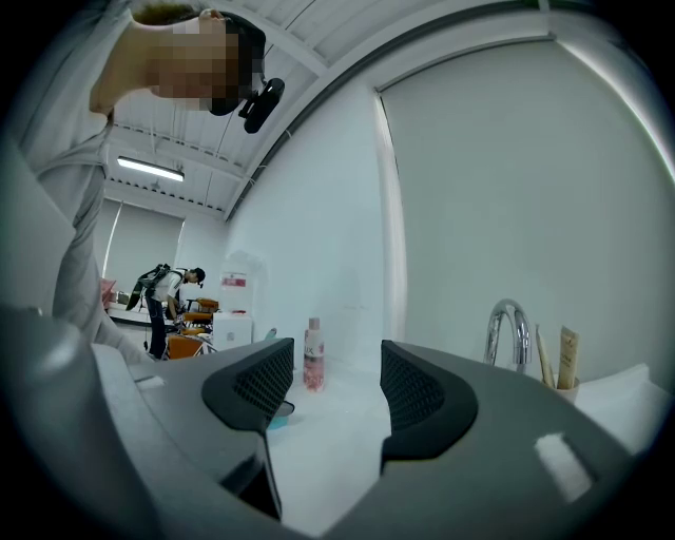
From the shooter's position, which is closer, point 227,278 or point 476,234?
point 476,234

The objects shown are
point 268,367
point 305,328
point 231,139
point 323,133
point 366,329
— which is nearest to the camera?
point 268,367

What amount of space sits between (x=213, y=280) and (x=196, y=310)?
0.773 metres

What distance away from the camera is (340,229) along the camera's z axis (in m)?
0.635

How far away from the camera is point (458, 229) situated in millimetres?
451

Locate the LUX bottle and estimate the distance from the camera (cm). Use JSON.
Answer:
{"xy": [313, 354], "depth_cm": 40.9}

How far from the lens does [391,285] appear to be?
0.478m

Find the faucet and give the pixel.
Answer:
(520,330)

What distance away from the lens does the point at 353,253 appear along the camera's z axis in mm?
566

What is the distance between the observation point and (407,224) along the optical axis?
58.8cm

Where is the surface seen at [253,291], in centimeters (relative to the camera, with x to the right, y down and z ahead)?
(-66.7, 20.2, 115.6)

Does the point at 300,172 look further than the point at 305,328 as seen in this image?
Yes

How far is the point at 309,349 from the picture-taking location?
415 millimetres

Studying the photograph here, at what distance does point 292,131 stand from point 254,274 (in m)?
1.560

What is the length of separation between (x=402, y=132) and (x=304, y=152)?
2.455 ft

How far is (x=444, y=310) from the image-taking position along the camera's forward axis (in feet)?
1.456

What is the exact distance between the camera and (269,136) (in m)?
1.388

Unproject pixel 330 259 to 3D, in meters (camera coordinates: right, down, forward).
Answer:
(-0.032, -0.024, 0.641)

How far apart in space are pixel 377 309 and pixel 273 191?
1.410 meters
